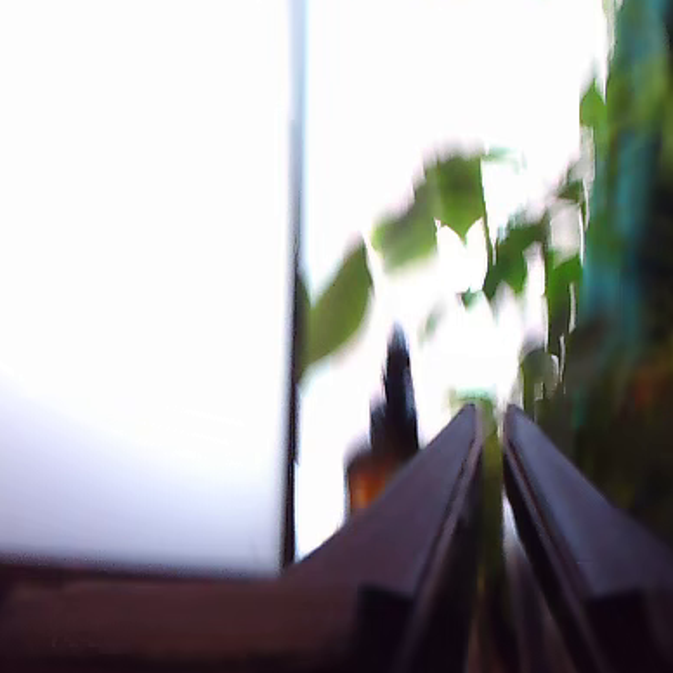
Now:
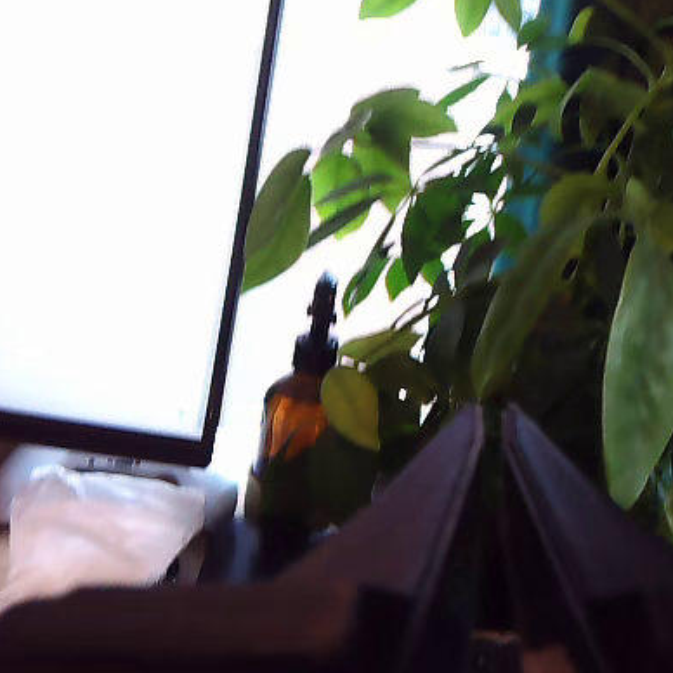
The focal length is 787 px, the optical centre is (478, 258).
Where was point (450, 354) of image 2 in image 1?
hidden
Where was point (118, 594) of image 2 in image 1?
on the gripper
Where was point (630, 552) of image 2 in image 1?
on the gripper
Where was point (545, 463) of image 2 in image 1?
on the gripper
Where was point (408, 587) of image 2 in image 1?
on the gripper
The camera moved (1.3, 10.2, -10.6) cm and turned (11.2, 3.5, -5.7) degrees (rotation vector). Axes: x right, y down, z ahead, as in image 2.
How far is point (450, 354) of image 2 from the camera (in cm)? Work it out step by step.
Match in image 1: hidden, so can't triangulate
Estimated depth: about 43.6 cm
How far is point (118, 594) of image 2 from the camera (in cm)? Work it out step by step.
Match in image 1: it moves with the camera, so can't triangulate
Estimated depth: about 5.7 cm
